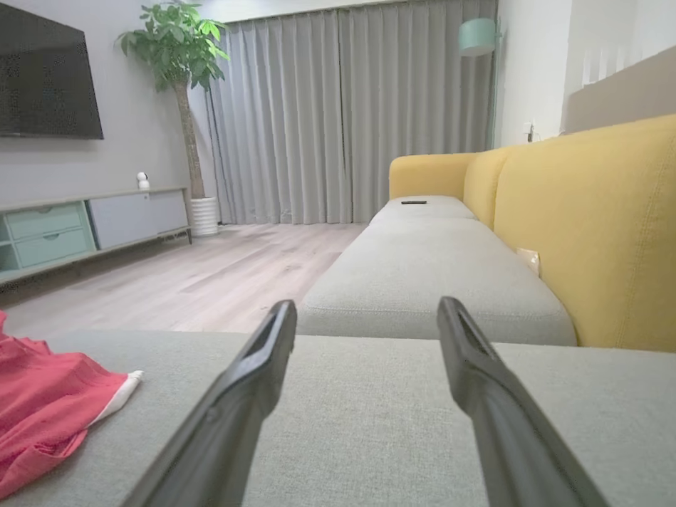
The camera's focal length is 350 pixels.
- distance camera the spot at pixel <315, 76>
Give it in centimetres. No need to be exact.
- Approximately 370 cm.
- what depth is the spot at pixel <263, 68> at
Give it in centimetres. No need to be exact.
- It's about 380 cm away.
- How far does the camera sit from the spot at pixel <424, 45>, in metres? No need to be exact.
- Looks like 3.41 m.
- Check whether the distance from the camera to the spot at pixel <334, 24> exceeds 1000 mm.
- Yes
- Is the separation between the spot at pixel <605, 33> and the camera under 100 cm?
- No
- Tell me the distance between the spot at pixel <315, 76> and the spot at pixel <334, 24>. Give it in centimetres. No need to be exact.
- Roughly 50 cm.
